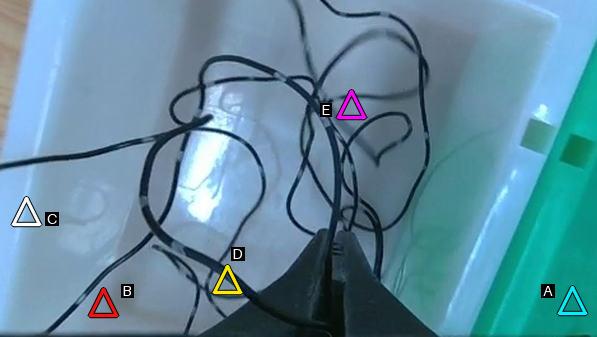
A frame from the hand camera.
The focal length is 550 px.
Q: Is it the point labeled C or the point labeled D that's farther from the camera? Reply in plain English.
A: The point labeled D is further.
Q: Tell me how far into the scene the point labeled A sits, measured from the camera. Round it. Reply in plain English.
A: I'd say 8 inches.
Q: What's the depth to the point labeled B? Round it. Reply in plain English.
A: The camera is 9 inches from the point labeled B.
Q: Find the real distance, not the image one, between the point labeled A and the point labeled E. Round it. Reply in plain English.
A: Straight line: 5 inches.
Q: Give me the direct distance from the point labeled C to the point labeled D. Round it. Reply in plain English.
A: Around 4 inches.
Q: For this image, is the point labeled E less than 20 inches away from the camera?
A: yes
